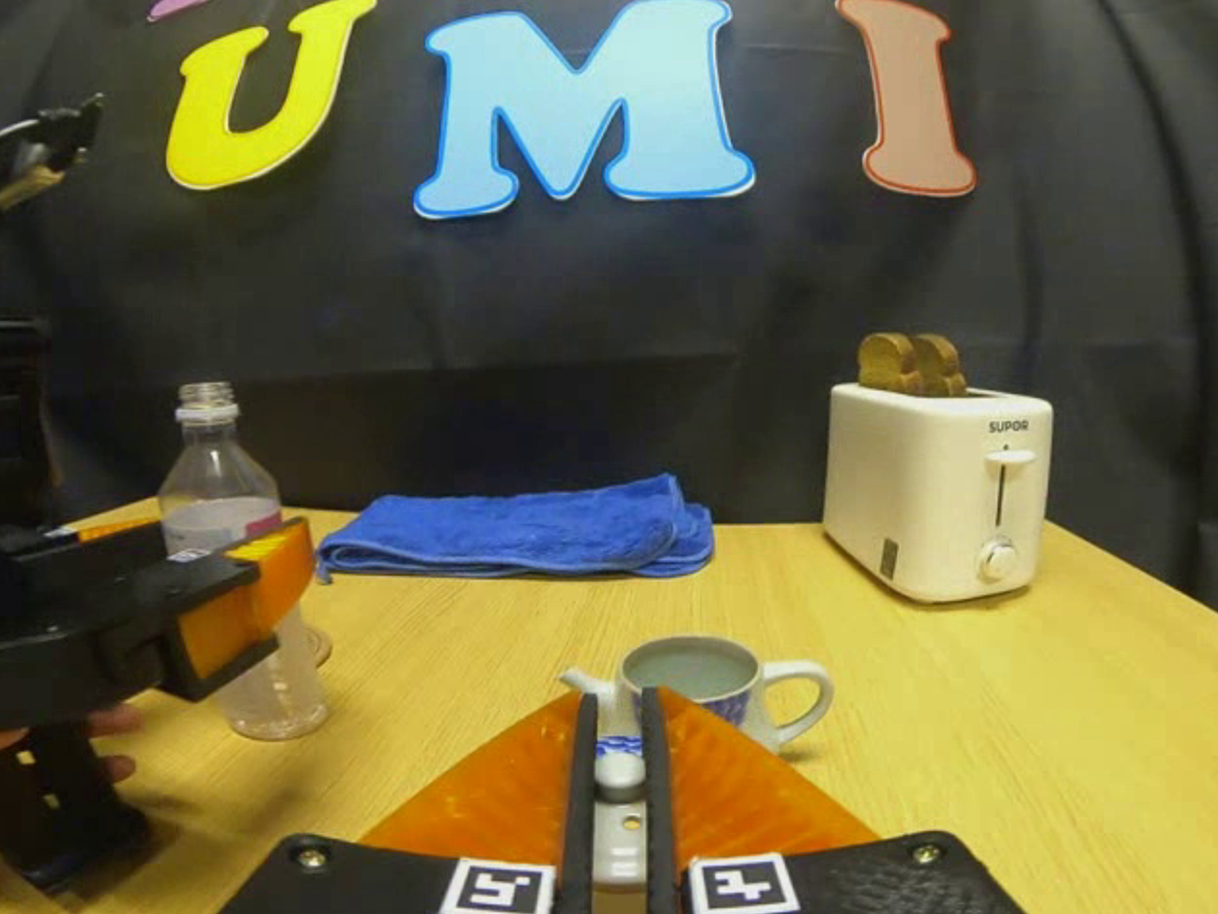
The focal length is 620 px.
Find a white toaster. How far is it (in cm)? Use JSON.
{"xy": [930, 457], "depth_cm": 38.0}
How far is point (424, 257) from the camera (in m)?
0.597
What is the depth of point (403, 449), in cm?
64.8
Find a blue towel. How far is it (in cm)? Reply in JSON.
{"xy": [631, 528], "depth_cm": 52.6}
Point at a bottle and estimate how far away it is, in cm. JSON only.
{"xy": [217, 499], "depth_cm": 22.1}
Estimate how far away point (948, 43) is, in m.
0.534
